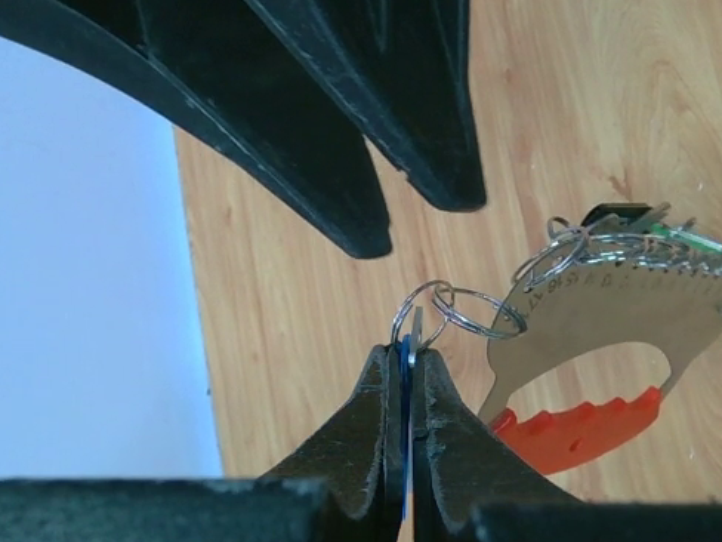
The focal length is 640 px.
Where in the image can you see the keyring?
(604,319)

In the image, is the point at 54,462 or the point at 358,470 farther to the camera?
the point at 54,462

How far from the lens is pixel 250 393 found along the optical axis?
65.0cm

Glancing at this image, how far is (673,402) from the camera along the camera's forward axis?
0.337 meters

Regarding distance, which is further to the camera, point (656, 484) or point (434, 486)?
point (656, 484)

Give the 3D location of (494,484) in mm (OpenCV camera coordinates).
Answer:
(16, 26, 76)

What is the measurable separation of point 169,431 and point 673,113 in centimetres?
58.0

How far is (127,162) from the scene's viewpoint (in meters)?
0.737

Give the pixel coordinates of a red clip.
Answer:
(574, 430)

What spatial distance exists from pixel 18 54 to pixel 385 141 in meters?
0.689

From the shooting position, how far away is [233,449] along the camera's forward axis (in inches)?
26.70

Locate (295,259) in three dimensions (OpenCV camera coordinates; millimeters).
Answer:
(-59, -10, 591)

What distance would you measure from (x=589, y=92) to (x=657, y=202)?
79mm

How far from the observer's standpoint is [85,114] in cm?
71.9

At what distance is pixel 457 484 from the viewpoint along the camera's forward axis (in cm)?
7.6

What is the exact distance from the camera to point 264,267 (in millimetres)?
627

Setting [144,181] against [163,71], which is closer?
[163,71]

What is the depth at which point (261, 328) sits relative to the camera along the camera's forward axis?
2.084ft

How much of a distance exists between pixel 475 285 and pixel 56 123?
0.500 meters
